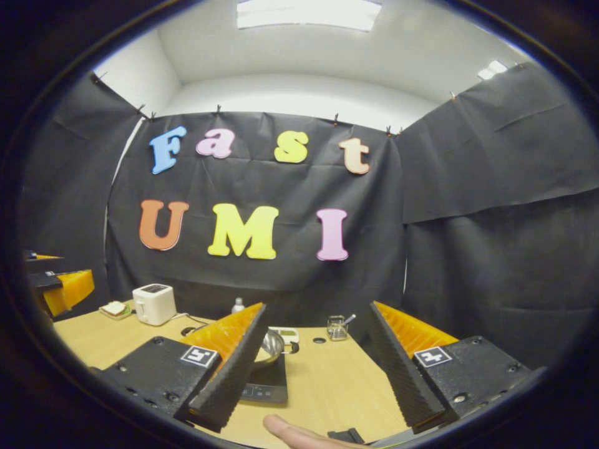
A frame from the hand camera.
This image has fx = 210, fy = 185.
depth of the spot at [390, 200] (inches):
44.4
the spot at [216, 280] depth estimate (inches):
38.3
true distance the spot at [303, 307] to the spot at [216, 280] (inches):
19.5
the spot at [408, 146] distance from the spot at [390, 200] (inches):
18.3
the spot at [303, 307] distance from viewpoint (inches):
39.2
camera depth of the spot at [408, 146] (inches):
43.5
